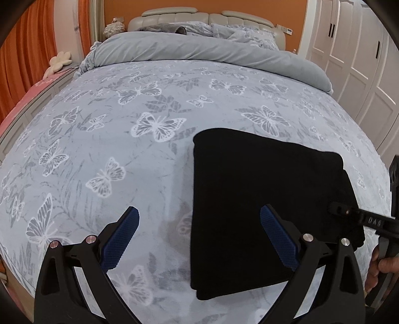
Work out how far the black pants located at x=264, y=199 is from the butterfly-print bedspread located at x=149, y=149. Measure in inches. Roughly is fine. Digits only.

8

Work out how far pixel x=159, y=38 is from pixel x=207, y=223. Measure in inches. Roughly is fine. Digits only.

41

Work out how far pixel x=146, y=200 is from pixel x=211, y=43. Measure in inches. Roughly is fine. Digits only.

35

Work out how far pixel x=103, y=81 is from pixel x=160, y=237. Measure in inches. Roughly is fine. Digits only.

27

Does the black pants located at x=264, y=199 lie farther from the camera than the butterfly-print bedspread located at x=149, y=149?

no

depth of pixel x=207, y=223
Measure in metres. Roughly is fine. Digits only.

0.17

